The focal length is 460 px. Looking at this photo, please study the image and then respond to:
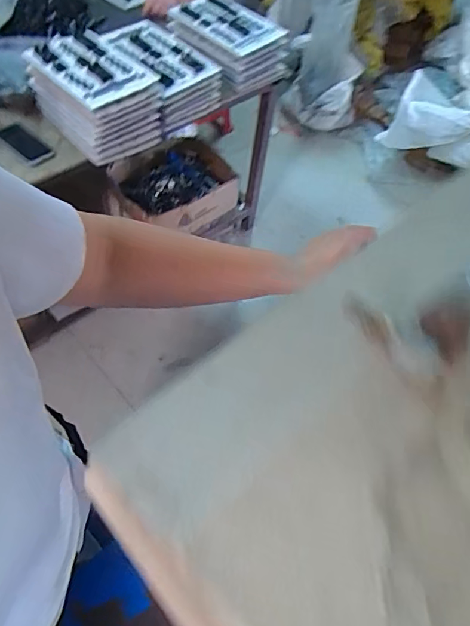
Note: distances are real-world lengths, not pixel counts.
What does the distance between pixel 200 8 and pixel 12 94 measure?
0.641 metres

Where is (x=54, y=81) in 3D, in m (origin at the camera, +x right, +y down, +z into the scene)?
(-0.428, -0.550, 1.080)

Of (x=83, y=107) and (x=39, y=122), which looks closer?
(x=83, y=107)

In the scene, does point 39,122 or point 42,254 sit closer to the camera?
point 42,254

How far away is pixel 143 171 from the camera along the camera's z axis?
195.2 cm

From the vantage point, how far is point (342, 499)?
109 mm

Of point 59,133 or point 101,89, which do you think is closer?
point 101,89

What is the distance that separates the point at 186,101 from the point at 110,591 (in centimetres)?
110.3

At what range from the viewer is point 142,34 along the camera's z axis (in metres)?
1.287

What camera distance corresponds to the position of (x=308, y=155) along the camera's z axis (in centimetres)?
257.2

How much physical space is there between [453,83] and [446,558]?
2.676 meters

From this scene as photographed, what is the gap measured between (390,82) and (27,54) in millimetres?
1935

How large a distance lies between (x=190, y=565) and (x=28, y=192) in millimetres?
297

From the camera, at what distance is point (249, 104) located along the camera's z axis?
2.415 meters

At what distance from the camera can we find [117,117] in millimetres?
1070

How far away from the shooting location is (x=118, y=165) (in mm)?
1728

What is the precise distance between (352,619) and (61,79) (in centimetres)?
123.8

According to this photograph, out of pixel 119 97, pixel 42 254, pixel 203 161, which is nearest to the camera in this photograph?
pixel 42 254

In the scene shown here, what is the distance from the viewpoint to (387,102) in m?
2.433

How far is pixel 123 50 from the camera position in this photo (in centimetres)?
124.2

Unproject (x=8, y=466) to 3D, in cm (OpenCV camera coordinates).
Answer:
(-12.2, 8.2, 24.7)

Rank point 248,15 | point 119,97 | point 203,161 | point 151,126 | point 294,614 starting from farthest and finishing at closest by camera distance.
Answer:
point 203,161 → point 248,15 → point 151,126 → point 119,97 → point 294,614

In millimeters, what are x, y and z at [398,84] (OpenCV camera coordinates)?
(851, -1194, 2405)
